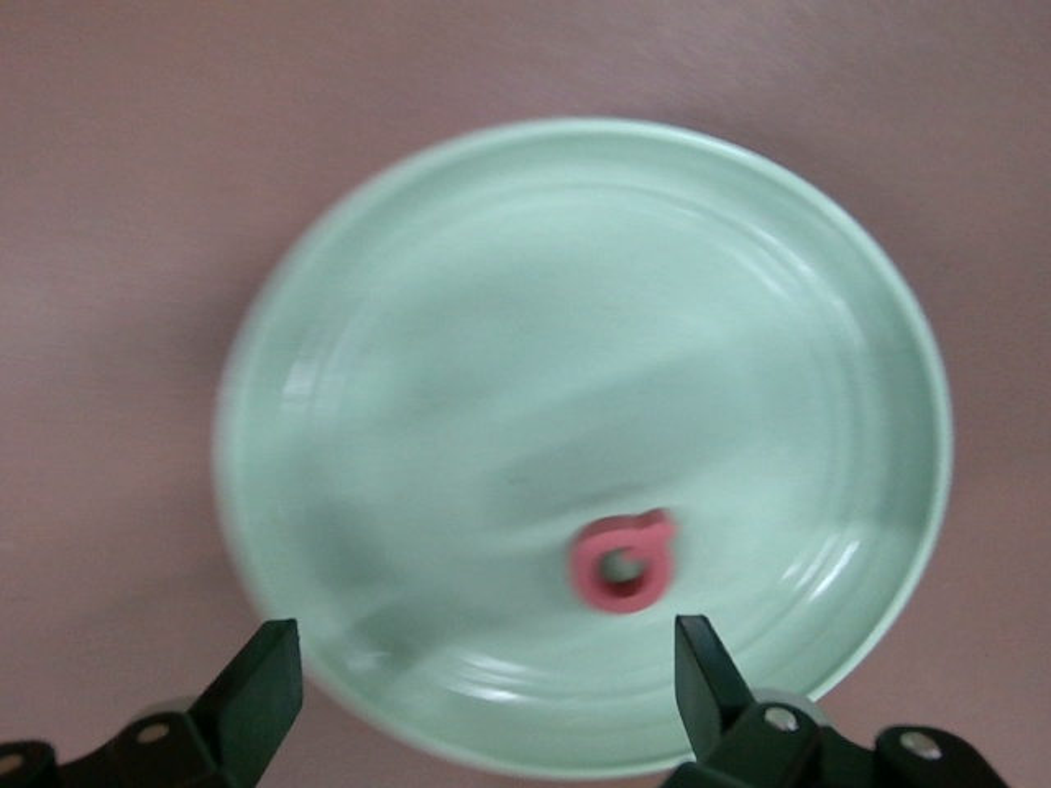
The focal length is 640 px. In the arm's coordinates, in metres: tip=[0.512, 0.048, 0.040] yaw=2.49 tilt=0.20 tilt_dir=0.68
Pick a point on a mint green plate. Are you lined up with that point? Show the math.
Mint green plate: pixel (564, 324)
Spot straight below the gripper: (500, 545)
Offset right in the image ≈ 0.020 m
Offset up in the image ≈ 0.071 m
Image right, in the arm's axes = (cos(yaw), sin(yaw)) = (cos(2.49), sin(2.49)) = (-0.795, 0.606)
Image up, in the arm's axes = (-sin(yaw), cos(yaw)) = (-0.606, -0.795)
Move = offset right · image right + offset up · image up = 0.020 · (-0.795, 0.606) + 0.071 · (-0.606, -0.795) = (-0.059, -0.044) m
Goal = tip + move = (0.512, 0.048) + (-0.059, -0.044) = (0.453, 0.004) m
Length of the move = √((-0.059)² + (-0.044)²) = 0.074 m
Lined up (within 0.02 m)? 0.074 ≥ 0.02, so no
